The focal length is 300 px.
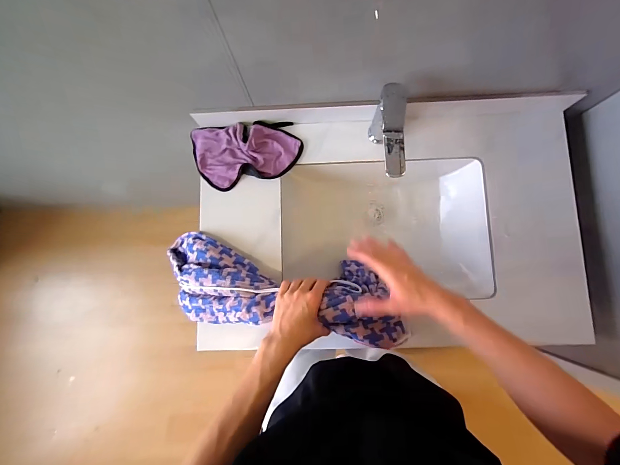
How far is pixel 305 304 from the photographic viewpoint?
1.640 feet

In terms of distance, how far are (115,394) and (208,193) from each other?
160.5cm

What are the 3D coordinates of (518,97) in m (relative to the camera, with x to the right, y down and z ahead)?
(0.429, -0.279, 0.618)

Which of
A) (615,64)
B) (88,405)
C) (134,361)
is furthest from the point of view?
(134,361)

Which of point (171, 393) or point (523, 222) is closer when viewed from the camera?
point (523, 222)

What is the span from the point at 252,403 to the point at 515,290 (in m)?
0.559

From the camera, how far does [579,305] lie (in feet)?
1.945

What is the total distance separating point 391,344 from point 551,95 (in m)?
0.591

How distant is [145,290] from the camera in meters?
1.848

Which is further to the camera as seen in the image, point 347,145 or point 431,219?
point 431,219

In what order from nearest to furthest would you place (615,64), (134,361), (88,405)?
(615,64) → (88,405) → (134,361)

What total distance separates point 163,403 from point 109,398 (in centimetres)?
31.5

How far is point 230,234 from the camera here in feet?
2.107

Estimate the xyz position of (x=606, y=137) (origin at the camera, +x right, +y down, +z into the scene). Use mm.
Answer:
(585, -187, 593)

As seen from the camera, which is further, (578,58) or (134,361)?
(134,361)

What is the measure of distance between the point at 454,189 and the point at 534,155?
0.171m

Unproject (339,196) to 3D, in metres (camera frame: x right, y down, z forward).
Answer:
(0.074, -0.090, 0.759)

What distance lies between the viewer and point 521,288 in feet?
2.033

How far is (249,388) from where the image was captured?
1.403ft

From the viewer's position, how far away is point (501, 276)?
0.637 m

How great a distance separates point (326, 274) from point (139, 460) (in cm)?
179.6

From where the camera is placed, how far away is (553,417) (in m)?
0.343

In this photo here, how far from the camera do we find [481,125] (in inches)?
25.28
